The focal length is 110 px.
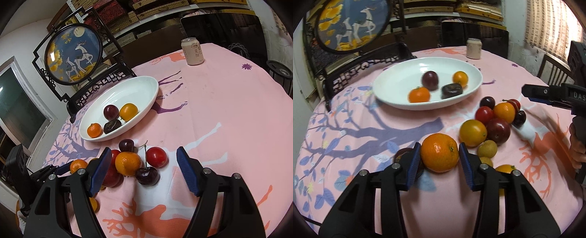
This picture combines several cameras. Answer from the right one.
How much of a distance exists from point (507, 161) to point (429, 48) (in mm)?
1191

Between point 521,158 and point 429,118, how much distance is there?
0.160 m

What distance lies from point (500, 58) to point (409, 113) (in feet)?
1.661

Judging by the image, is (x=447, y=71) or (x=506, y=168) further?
(x=447, y=71)

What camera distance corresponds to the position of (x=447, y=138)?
119 millimetres

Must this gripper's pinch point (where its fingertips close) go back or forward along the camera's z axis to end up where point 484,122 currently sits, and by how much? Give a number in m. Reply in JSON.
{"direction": "forward", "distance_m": 0.029}

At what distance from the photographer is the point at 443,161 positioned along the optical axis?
0.104 meters

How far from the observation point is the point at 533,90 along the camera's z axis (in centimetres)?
11.0

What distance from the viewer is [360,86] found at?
0.957ft

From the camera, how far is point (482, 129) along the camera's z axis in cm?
13.2

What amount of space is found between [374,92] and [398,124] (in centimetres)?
8.4

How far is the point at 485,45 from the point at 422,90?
1.891 metres

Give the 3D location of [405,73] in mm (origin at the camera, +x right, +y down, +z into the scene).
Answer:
(-98, -124, 303)

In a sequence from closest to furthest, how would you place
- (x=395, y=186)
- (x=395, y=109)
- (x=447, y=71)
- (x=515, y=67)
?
(x=395, y=186)
(x=395, y=109)
(x=447, y=71)
(x=515, y=67)

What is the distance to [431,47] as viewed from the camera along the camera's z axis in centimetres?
101.2

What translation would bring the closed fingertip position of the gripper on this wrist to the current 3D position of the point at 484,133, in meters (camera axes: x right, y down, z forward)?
(0.057, -0.013, 0.000)

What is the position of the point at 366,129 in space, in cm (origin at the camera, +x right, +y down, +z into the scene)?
(-13.4, 2.4, 17.3)

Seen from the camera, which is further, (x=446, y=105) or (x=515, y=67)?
(x=515, y=67)

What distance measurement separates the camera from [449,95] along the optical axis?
0.626 feet

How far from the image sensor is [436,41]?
982mm

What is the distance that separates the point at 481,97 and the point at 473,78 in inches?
2.23

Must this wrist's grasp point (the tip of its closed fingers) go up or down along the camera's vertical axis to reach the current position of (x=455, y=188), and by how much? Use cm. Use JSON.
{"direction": "down", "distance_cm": 4.8}

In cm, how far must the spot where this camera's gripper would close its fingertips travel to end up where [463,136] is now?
3.2

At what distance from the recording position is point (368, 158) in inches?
5.25

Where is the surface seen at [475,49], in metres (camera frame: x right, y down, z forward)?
(0.148, -0.272, 0.387)

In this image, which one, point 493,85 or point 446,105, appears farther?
point 493,85

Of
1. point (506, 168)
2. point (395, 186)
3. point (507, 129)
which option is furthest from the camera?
point (507, 129)
